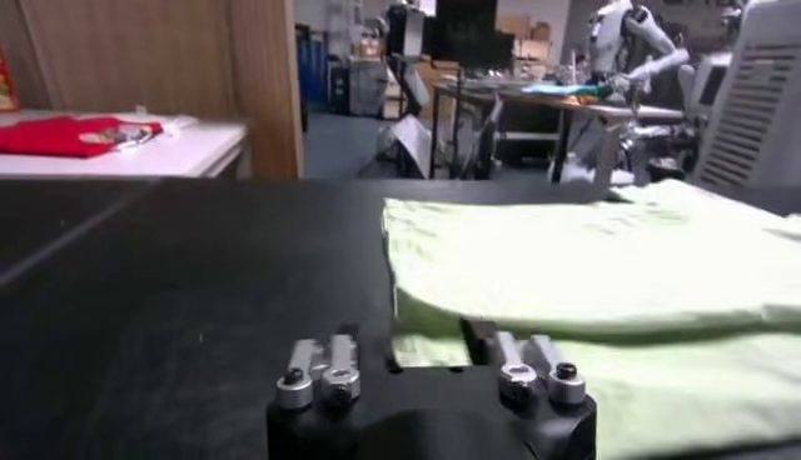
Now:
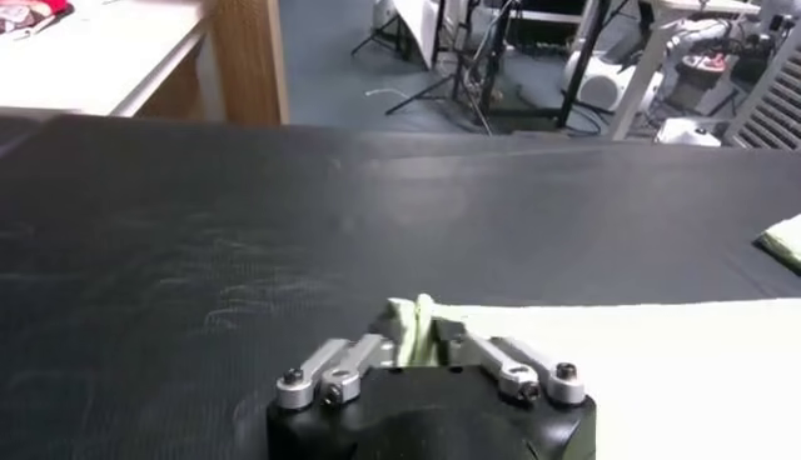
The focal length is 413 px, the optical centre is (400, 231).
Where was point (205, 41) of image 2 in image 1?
[244, 156]
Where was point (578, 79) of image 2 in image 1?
[557, 181]
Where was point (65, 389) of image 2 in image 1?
[197, 271]
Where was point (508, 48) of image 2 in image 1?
[497, 162]
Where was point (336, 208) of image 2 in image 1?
[341, 211]
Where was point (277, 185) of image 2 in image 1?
[305, 203]
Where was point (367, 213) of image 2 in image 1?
[361, 213]
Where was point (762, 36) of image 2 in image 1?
[689, 132]
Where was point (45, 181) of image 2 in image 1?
[166, 203]
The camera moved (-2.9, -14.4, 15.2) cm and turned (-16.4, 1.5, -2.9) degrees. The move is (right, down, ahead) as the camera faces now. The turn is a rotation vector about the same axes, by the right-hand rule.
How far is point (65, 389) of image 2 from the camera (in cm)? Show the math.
Match in image 1: (197, 271)
Lens distortion: small
With the camera's turn undone = (197, 271) rotated by (16.4, -1.5, 2.9) degrees = (181, 140)
Disparity in y = 140 - 389 = -249 px
Pixels from centre = 140 - 231 = -91 px
Depth = (focal length * move down - pixels from centre * move ahead) / disparity = (413 * (-14.4) - (-91) * 15.2) / (-249) = (-5947.2 - (-1383.2)) / (-249) = -4564 / (-249) = 18.3 cm
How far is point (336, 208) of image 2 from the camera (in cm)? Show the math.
Match in image 1: (341, 211)
Lens distortion: small
With the camera's turn undone = (341, 211) rotated by (16.4, -1.5, 2.9) degrees = (330, 84)
Disparity in y = 84 - 208 = -124 px
Pixels from centre = 84 - 231 = -147 px
Depth = (focal length * move down - pixels from centre * move ahead) / disparity = (413 * (-14.4) - (-147) * 15.2) / (-124) = (-5947.2 - (-2234.4)) / (-124) = -3712.8 / (-124) = 29.9 cm
